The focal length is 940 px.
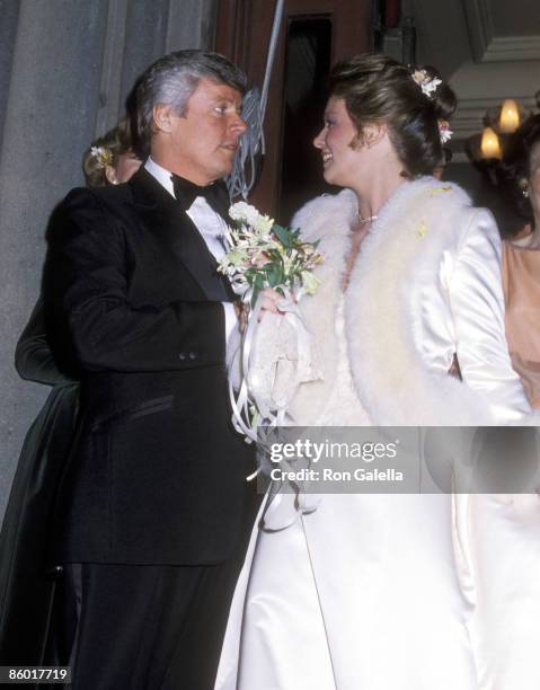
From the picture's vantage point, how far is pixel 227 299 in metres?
2.30

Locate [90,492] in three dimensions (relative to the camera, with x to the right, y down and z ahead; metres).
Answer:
(-0.38, 0.31, 2.01)

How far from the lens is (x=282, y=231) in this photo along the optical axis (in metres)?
2.11

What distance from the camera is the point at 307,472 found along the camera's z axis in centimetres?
211

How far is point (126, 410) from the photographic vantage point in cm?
208

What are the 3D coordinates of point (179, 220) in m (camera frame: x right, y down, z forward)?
(-0.22, -0.30, 2.29)

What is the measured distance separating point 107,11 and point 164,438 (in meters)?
2.03

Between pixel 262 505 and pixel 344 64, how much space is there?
1.15m

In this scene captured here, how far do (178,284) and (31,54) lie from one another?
1.36 metres

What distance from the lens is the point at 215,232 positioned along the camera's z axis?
2.41 meters

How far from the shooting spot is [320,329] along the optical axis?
2215 millimetres

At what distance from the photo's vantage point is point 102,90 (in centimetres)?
333

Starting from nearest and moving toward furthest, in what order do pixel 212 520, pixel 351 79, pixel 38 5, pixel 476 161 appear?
pixel 212 520 < pixel 351 79 < pixel 38 5 < pixel 476 161

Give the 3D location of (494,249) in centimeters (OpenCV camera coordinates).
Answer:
(51, -22, 216)

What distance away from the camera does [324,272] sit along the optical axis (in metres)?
2.30

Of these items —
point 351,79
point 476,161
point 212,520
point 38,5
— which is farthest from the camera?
point 476,161

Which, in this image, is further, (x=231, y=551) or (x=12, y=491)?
(x=12, y=491)

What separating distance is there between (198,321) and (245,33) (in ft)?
6.19

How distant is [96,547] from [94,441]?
230mm

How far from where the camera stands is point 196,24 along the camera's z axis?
3422 mm

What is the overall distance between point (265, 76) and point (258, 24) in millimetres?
485

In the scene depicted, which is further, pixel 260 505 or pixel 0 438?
pixel 0 438

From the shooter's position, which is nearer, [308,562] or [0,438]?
[308,562]
